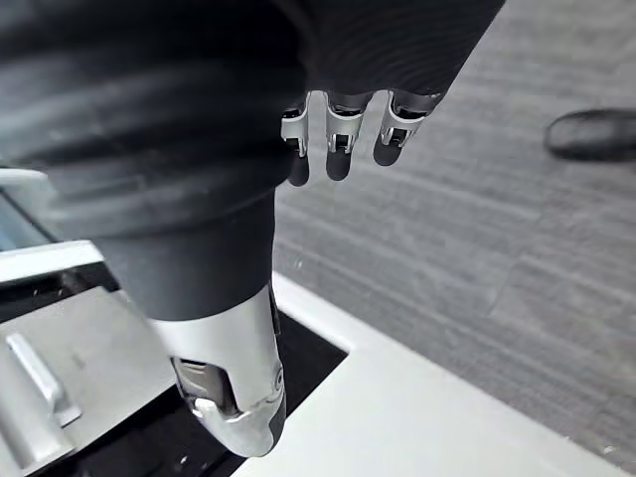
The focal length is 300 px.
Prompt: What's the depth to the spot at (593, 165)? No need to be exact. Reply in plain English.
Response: The camera is 0.45 m from the spot at (593, 165).

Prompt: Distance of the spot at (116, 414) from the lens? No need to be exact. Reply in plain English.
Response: It's about 0.37 m away.

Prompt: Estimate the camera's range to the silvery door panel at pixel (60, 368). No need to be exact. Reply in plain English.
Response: Approximately 0.41 m.

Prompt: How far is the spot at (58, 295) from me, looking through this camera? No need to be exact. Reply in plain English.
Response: 0.53 m.

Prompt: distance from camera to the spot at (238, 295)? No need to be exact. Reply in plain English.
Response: Around 0.07 m.

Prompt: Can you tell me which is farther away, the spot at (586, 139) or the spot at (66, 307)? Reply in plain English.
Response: The spot at (66, 307) is the more distant one.

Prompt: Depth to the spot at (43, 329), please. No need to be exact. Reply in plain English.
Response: I'd say 0.46 m.

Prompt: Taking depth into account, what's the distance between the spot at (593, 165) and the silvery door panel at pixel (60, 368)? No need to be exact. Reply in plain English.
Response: I get 0.82 m.

